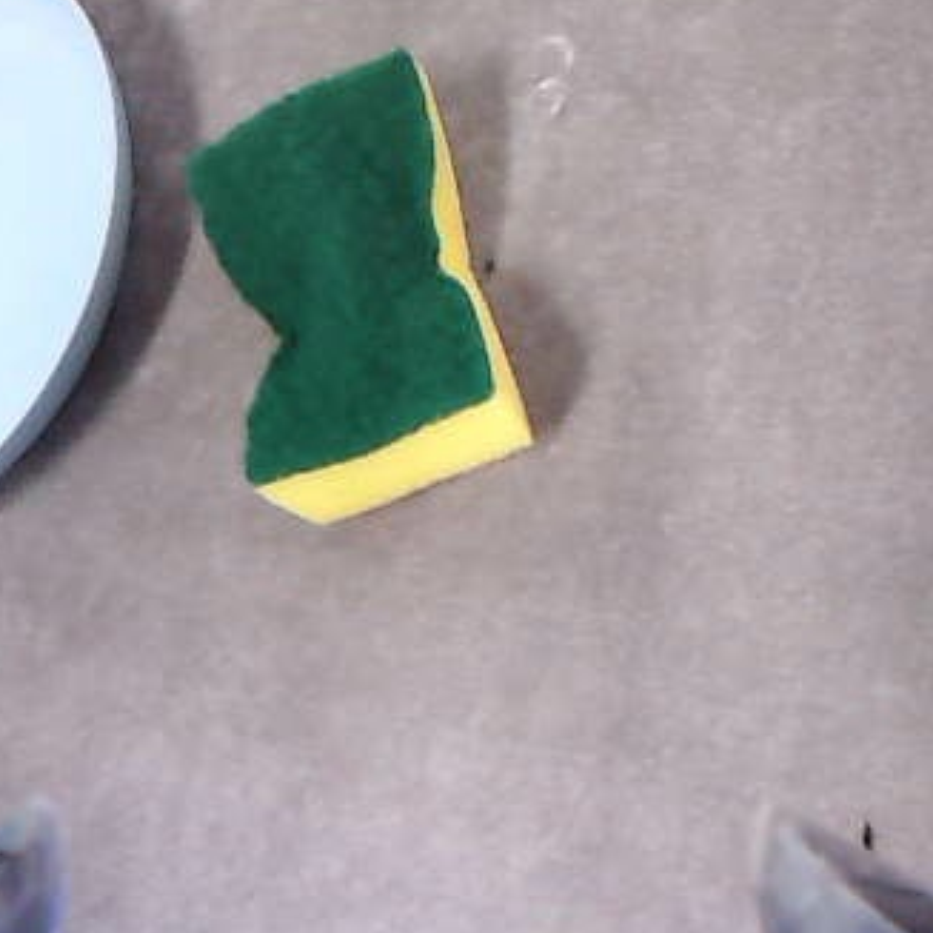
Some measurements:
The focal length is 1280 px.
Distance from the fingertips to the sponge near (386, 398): 7 inches.
